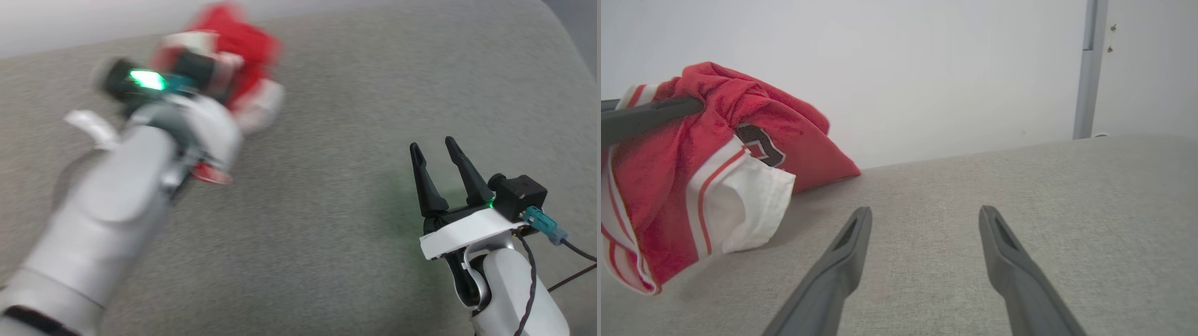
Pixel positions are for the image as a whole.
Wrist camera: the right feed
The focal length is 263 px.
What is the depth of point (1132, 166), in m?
0.304
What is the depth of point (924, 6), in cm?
46.2
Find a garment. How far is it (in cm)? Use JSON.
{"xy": [685, 152], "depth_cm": 21.5}
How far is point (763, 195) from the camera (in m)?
0.254
